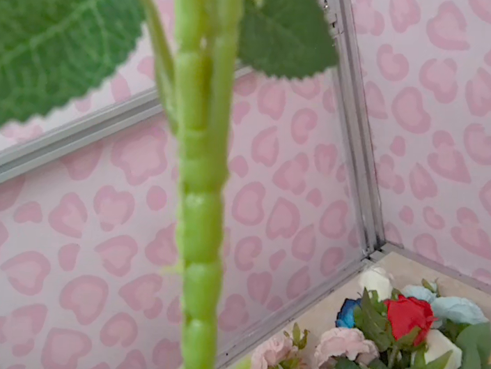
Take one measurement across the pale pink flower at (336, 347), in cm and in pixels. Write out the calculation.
True span ≈ 6.8 cm
Edges: (315, 350), (372, 343)
Span in the image = √((372 − 315)² + (350 − 343)²) = 57 px
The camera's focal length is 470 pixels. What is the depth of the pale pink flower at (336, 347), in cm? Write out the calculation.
Depth = focal length × true span ÷ span in the image = 470 × 6.8 ÷ 57 = 56.1 cm
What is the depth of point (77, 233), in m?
0.664
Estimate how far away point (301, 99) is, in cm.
78.8
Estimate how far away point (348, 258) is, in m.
0.912
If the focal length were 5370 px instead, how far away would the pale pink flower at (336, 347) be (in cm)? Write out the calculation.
Depth = focal length × true span ÷ span in the image = 5370 × 6.8 ÷ 57 = 640.6 cm
